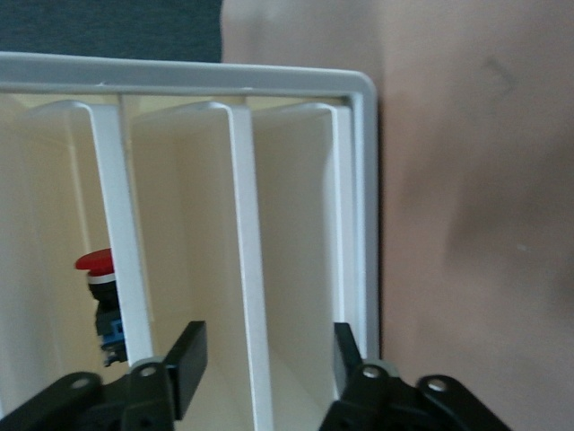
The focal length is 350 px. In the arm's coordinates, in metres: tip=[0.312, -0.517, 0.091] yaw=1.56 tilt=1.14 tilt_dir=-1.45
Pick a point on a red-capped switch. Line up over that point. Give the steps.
Red-capped switch: at (97, 287)
Going straight down, the gripper lands at: (425, 307)
Offset right in the image ≈ -0.113 m
Offset up in the image ≈ 0.004 m
Image right, in the arm's axes = (cos(yaw), sin(yaw)) = (cos(1.56), sin(1.56)) = (0.011, 1.000)
Image up, in the arm's axes = (-sin(yaw), cos(yaw)) = (-1.000, 0.011)
Move = offset right × image right + offset up × image up = -0.113 × (0.011, 1.000) + 0.004 × (-1.000, 0.011) = (-0.005, -0.113) m
Goal = tip + move = (0.312, -0.517) + (-0.005, -0.113) = (0.307, -0.630) m
Length of the move = √((-0.005)² + (-0.113)²) = 0.113 m
Lined up before moving (within 0.02 m)? 0.113 ≥ 0.02, so no
